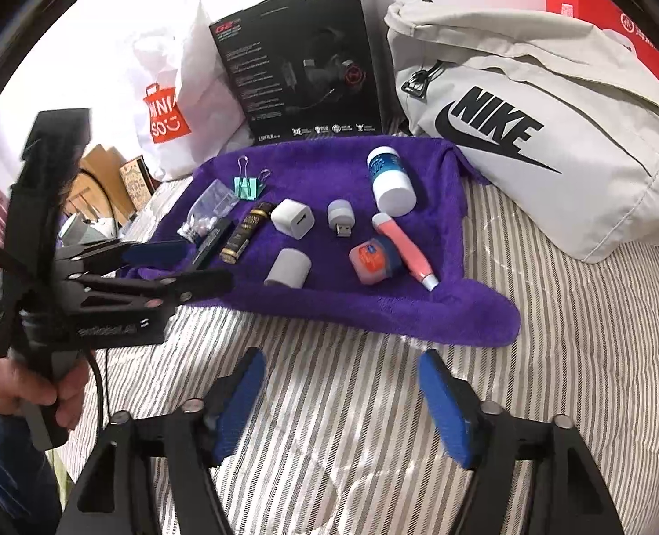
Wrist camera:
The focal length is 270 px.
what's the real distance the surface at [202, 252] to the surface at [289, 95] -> Around 24.5 cm, point to point.
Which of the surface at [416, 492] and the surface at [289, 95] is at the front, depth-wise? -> The surface at [416, 492], it seems.
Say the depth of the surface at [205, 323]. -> About 23.5 cm from the camera.
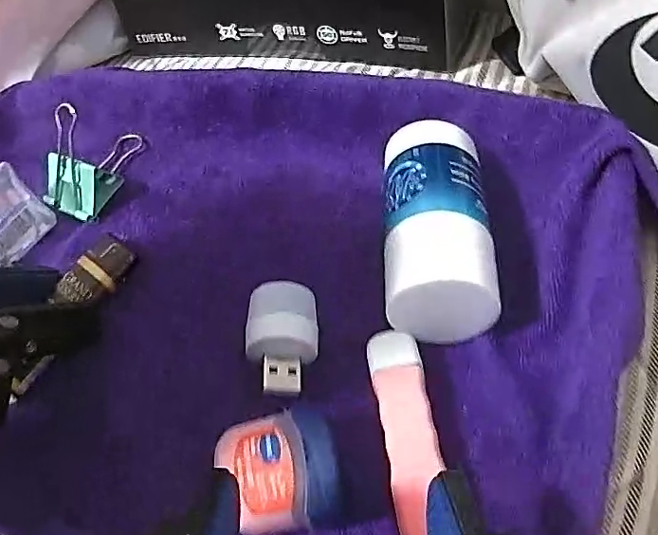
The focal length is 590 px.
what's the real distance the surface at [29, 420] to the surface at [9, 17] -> Around 25.8 cm, point to point.
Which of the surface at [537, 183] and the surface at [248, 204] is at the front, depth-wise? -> The surface at [537, 183], it seems.
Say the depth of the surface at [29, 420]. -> About 19.8 cm from the camera.
